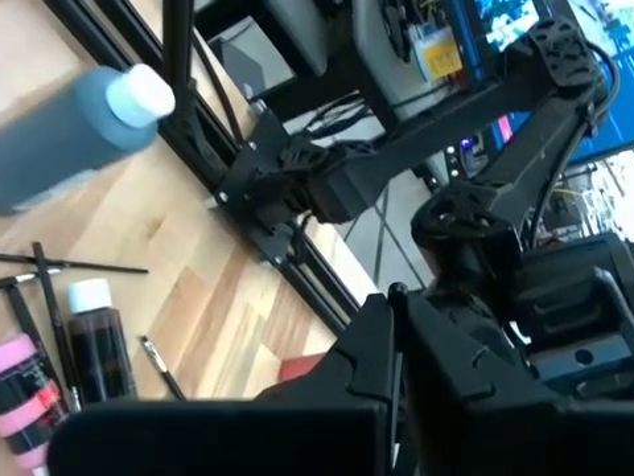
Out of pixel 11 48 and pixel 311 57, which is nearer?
pixel 11 48

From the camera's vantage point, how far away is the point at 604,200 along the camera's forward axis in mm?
4259

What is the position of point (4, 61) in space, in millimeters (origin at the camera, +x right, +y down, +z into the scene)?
(-235, -134, 346)

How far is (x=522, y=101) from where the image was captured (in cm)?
42.3

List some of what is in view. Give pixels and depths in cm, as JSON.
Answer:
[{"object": "brown bottle", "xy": [98, 351], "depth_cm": 31.3}]

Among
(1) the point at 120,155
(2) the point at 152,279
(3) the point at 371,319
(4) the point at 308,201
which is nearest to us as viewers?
(3) the point at 371,319

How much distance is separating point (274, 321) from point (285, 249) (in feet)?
0.301

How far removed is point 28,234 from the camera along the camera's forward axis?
326 millimetres

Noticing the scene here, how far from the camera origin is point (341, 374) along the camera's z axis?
0.066 m

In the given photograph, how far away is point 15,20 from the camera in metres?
0.362

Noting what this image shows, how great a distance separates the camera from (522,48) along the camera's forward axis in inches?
15.94

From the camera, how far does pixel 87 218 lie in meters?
0.367

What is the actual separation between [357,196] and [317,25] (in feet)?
1.412

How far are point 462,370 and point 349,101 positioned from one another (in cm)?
81.3

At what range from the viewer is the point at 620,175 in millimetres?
4205

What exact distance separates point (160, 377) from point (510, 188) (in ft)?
1.079

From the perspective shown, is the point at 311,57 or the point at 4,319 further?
the point at 311,57

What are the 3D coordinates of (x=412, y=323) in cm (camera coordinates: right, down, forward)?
(2.0, 1.7, 8.6)
